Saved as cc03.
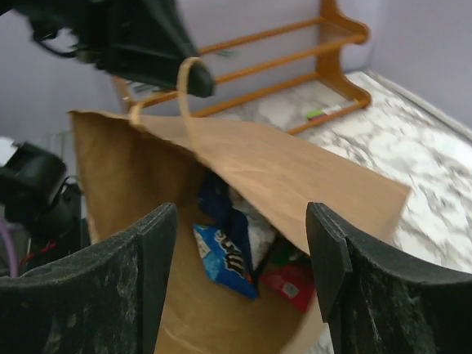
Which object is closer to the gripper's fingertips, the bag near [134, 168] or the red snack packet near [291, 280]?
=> bag
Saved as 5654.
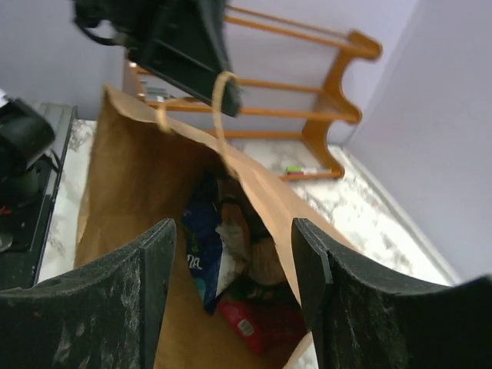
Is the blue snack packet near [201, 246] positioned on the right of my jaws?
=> No
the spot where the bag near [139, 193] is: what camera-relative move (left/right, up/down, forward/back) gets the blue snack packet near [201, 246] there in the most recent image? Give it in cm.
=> left 6.3, up 6.8, back 4.3
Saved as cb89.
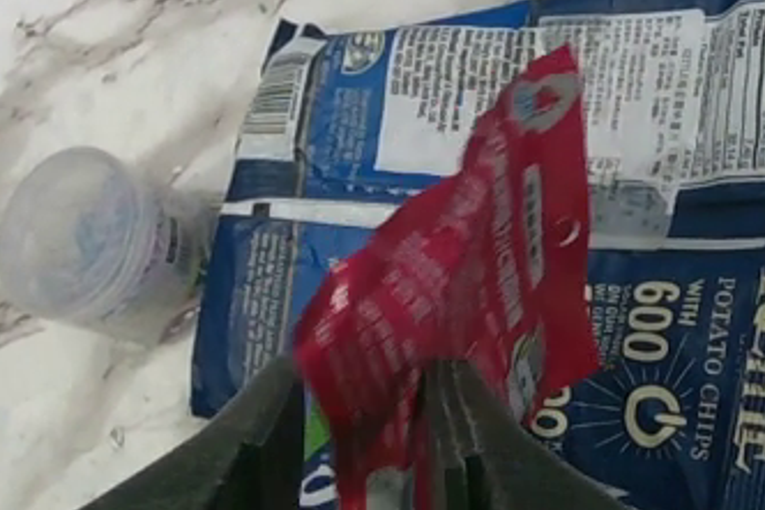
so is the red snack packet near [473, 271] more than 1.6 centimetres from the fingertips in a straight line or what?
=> Yes
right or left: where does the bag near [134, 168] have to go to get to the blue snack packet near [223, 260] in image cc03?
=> right
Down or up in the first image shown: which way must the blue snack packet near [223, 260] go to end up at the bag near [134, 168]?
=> up
